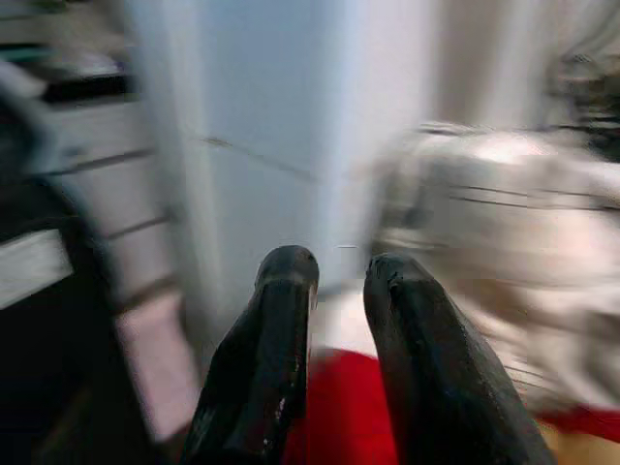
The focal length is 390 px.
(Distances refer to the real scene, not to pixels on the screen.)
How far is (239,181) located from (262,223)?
0.126 ft

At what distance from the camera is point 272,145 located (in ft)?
0.91

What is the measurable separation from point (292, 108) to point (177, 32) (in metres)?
0.12

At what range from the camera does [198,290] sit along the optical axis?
0.42 meters

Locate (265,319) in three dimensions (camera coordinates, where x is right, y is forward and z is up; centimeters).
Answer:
(-0.8, 6.6, -1.5)

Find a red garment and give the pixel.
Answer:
[345, 406]

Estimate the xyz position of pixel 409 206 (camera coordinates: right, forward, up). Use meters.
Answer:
(0.069, 0.273, 0.015)

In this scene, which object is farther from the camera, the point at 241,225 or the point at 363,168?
the point at 241,225

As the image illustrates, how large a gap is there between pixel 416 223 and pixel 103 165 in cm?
78.9

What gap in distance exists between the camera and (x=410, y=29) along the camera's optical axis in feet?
0.77

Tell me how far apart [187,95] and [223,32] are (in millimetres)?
65

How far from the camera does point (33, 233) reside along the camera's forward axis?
1.069 feet

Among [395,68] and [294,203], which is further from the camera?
[294,203]

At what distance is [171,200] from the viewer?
1.225 feet

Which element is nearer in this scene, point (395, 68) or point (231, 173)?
point (395, 68)

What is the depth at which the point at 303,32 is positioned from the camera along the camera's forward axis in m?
0.22

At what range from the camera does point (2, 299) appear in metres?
0.32

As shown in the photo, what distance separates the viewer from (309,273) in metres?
0.08
